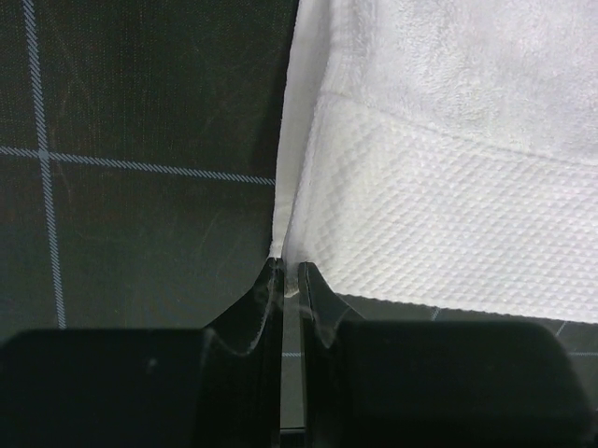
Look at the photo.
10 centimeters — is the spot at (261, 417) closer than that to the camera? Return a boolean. True
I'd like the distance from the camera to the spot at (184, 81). 14.1 centimeters
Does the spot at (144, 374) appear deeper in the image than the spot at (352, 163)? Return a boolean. False
